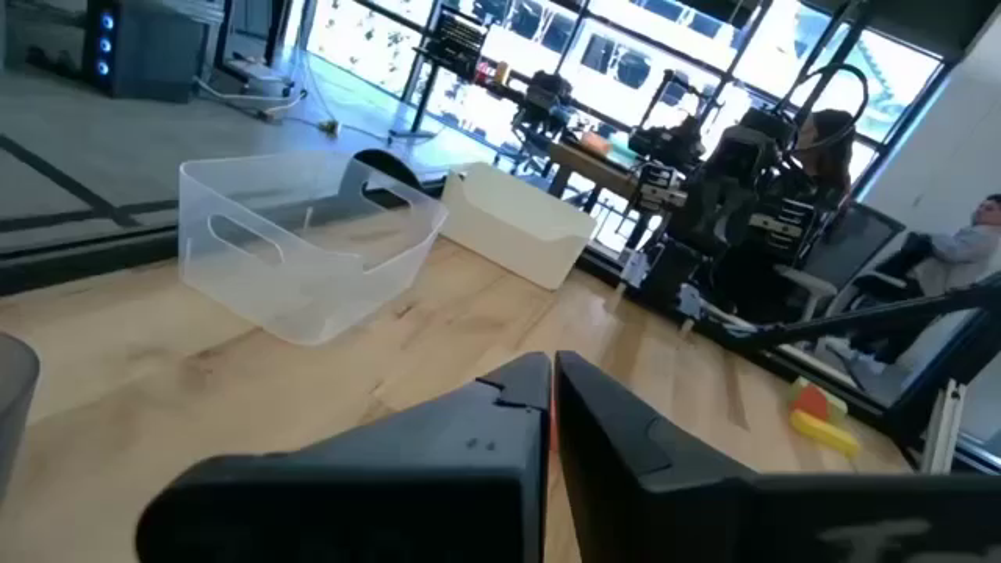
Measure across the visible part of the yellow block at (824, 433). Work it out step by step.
Physical size ≈ 8.4 cm
Edges: (790, 417), (859, 449)
Size in pixels = √((859 - 790)² + (449 - 417)²) = 76 px
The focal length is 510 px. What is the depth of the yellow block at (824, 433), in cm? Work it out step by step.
Depth = focal length × physical size / size in pixels = 510 × 8.4 / 76 = 56.4 cm
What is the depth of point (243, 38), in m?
4.133
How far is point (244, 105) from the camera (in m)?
3.572
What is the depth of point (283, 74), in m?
4.118
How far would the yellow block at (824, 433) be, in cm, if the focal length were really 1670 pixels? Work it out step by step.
Depth = focal length × physical size / size in pixels = 1670 × 8.4 / 76 = 184.6 cm
